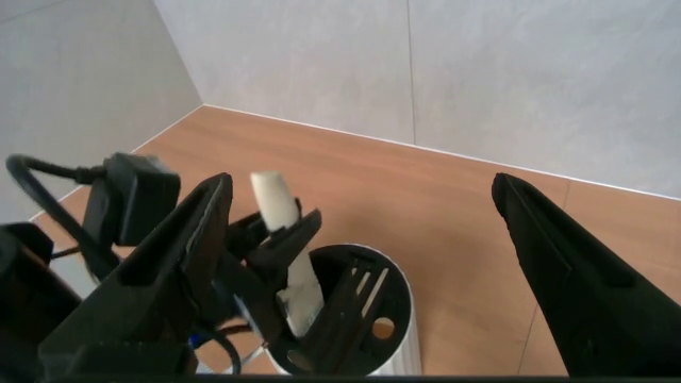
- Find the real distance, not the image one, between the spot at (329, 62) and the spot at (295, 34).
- My estimate is 102 mm.
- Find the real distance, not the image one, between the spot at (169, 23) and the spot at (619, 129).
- My estimate is 1129 mm.
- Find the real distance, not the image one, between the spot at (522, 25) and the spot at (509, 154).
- My estimate is 249 mm.
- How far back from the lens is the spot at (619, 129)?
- It's 553 mm away.
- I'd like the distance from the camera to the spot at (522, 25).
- Its depth is about 533 mm.
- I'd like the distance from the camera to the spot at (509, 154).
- The depth is 693 mm.
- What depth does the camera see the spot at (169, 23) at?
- Maybe 1022 mm.
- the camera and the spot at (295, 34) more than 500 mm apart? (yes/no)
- yes
